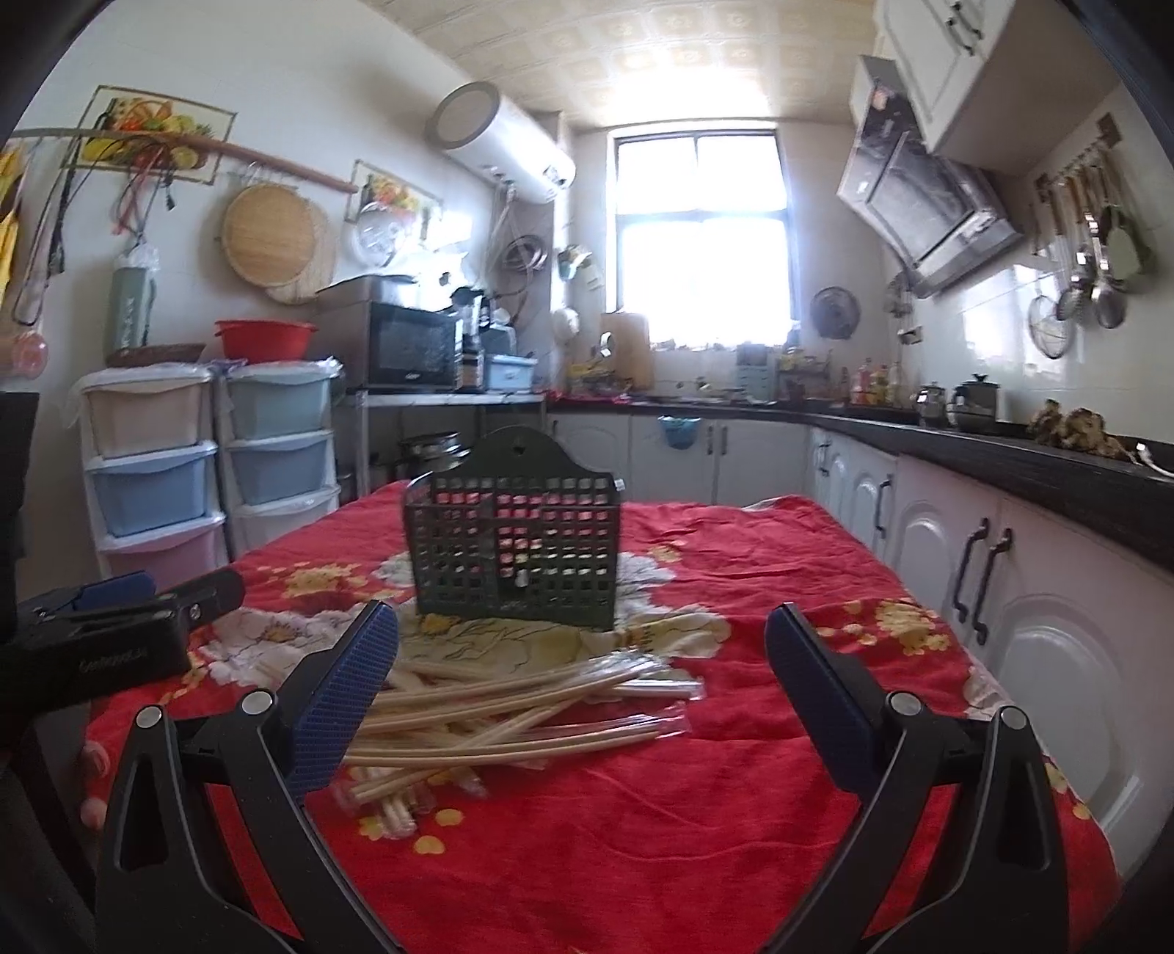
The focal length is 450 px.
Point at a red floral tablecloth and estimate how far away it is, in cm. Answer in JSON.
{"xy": [661, 808], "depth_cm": 17.1}
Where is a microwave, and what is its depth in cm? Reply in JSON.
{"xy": [412, 345], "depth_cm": 129.5}
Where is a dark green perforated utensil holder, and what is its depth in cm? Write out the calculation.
Pixel: (518, 551)
Edges: (404, 515), (620, 532)
Apparent span = √((620 - 404)² + (532 - 515)²) = 217 px
True span ≈ 17.3 cm
Distance = focal length × true span / apparent span = 450 × 17.3 / 217 = 35.9 cm
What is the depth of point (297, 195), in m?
1.057
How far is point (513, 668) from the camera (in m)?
0.297
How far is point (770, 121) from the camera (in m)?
2.035
